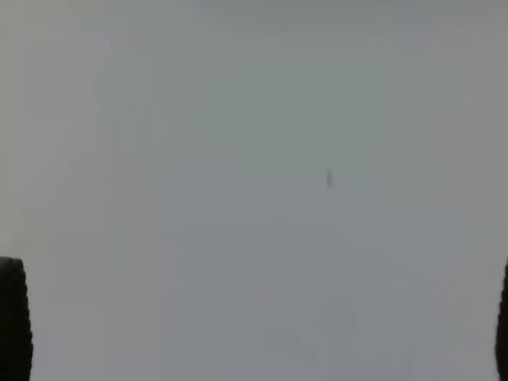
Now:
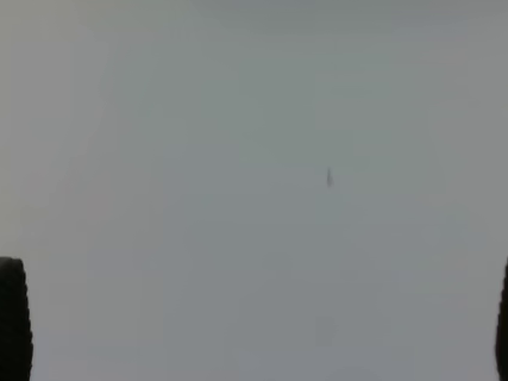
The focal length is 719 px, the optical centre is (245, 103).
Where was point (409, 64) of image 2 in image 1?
[410, 64]
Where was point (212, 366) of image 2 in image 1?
[213, 366]
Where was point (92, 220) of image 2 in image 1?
[92, 221]
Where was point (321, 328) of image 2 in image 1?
[322, 328]
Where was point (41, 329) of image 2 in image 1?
[41, 329]
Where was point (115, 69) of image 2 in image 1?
[116, 69]
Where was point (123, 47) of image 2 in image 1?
[123, 47]
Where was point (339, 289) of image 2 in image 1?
[340, 290]
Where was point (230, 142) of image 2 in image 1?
[230, 142]
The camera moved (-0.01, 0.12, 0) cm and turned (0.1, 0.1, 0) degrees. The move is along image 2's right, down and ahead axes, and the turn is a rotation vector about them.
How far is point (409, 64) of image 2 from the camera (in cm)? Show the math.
Same point in image 1: (410, 64)
Lens distortion: small
Without the rotation = (410, 64) rotated by (-0.1, -0.1, 0) degrees = (409, 65)
Shift in y = 65 - 64 = 1 px, too small to triangulate
Estimated depth ~ 46.8 cm
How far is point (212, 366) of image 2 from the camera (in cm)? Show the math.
Same point in image 1: (213, 366)
Lens distortion: small
Without the rotation = (213, 366) rotated by (-0.1, -0.1, 0) degrees = (212, 367)
Shift in y = 367 - 366 = 1 px, too small to triangulate
Estimated depth ~ 36.2 cm
